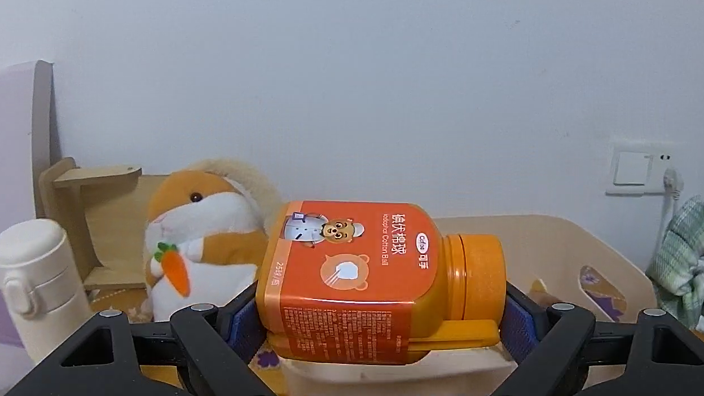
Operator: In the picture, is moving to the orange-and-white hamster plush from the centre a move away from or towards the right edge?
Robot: Away from
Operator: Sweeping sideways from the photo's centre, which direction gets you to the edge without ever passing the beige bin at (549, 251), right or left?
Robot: Left
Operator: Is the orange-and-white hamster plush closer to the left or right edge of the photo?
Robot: Left
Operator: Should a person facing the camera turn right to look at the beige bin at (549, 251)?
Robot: No
